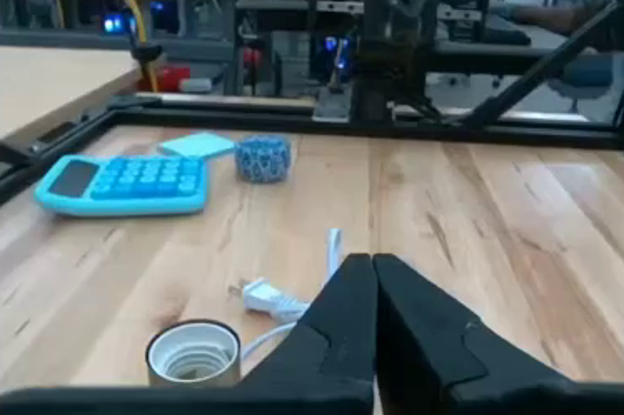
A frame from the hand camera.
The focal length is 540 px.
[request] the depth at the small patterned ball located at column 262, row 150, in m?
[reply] 0.576 m from the camera.
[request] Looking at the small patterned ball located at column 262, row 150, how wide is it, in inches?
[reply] Around 2.3 in across.
